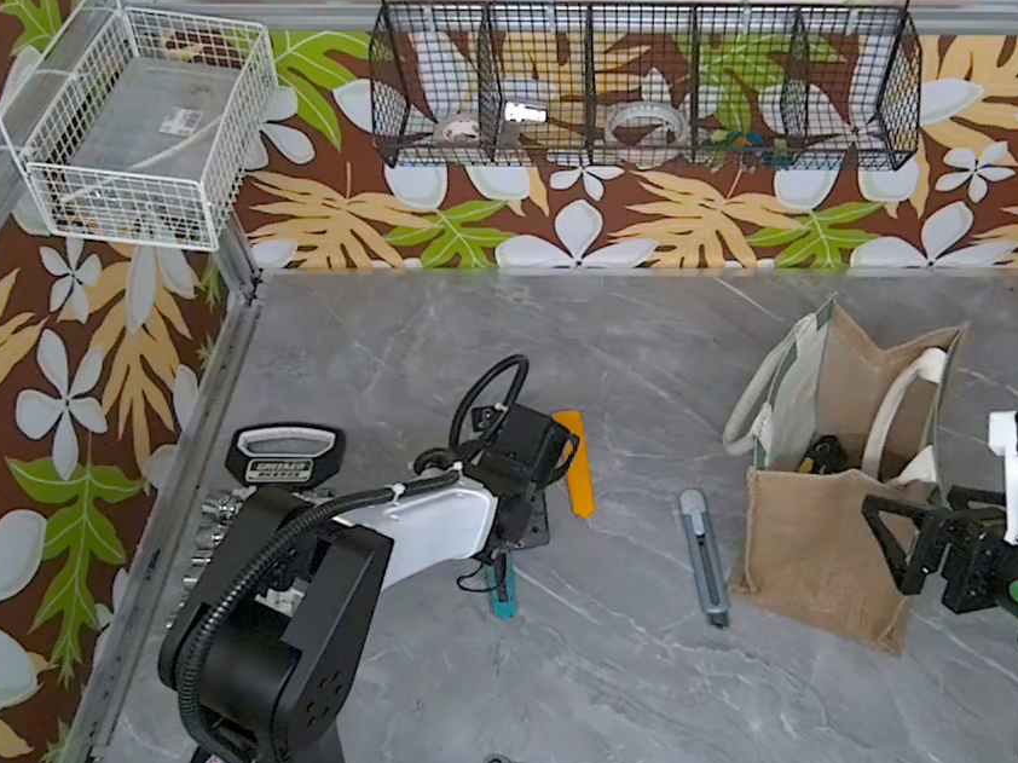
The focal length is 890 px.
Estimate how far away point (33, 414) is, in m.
0.818
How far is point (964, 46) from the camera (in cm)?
99.5
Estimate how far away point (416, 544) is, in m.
0.592
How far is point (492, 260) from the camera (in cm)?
125.6
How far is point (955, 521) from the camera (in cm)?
59.9
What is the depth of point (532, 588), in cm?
93.6
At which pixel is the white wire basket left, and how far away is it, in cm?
(137, 125), 86.1 cm
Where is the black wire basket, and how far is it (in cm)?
(711, 70), 98.2 cm
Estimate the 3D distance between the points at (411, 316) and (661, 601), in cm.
51.0
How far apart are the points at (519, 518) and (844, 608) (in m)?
0.367
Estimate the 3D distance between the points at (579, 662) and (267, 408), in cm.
50.4
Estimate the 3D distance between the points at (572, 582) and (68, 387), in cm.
54.3
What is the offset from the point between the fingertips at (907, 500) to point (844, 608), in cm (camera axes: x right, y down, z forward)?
0.0, 14.1, 20.0
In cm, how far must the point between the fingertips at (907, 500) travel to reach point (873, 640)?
25.4
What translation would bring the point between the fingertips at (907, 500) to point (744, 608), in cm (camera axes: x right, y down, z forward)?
-9.8, 14.8, 22.6
